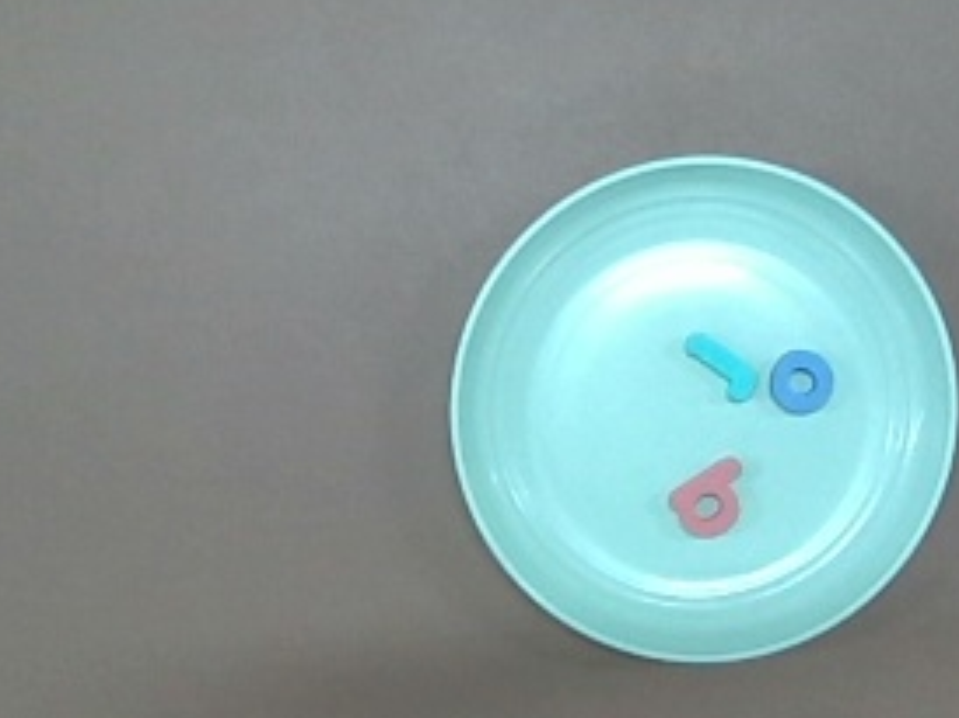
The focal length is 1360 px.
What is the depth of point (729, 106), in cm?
54.0
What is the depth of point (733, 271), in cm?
53.8
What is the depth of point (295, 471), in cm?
56.0
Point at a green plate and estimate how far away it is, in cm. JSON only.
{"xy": [701, 394], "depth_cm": 54.5}
